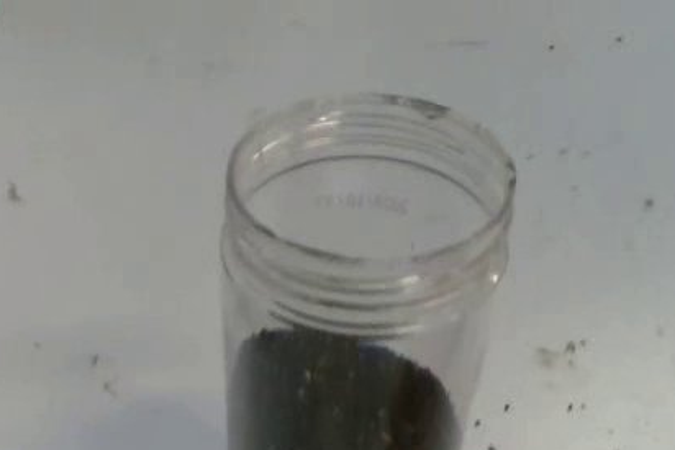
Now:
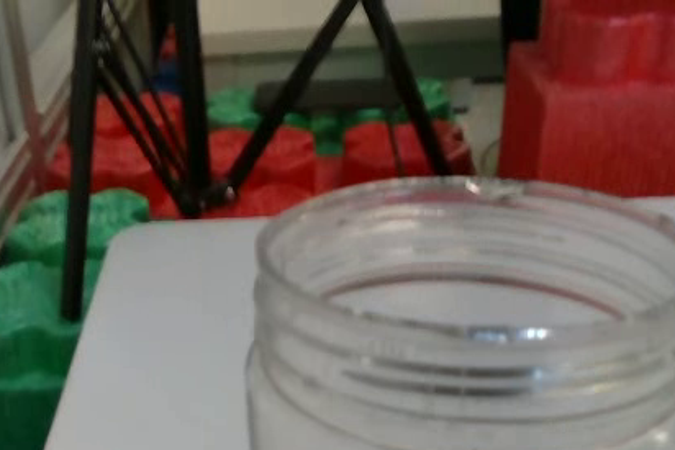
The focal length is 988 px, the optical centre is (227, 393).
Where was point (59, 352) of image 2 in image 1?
out of view
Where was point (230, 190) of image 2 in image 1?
out of view
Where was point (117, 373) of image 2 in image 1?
[14, 106]
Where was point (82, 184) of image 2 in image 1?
out of view
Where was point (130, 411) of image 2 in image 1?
[27, 143]
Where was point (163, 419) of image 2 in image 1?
[59, 151]
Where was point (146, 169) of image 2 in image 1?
out of view
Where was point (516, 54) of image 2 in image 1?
out of view
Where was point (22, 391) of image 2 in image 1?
out of view
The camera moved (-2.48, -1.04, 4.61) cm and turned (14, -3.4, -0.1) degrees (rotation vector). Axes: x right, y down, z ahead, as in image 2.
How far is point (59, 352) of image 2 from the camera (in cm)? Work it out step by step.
In image 1: out of view, so can't triangulate
Depth ≈ 72.4 cm
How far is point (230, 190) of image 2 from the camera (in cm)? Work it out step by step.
In image 1: out of view, so can't triangulate
Depth ≈ 87.4 cm
